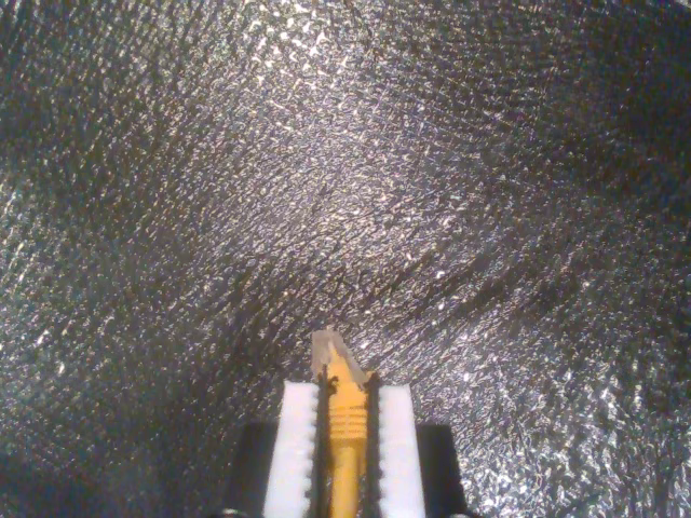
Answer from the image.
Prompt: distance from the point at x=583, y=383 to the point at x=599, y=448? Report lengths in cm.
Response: I'd say 3.1 centimetres.

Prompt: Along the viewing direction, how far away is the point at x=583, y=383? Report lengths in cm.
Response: Estimated at 32.7 centimetres.

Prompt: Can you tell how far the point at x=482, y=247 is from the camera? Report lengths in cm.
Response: The camera is 34.1 centimetres from the point at x=482, y=247.

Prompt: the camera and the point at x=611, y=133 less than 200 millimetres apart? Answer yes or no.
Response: No

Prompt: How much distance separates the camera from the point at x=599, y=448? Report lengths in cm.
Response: It's about 32.2 centimetres away.

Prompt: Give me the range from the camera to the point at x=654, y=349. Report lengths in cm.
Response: Maybe 33.0 centimetres.

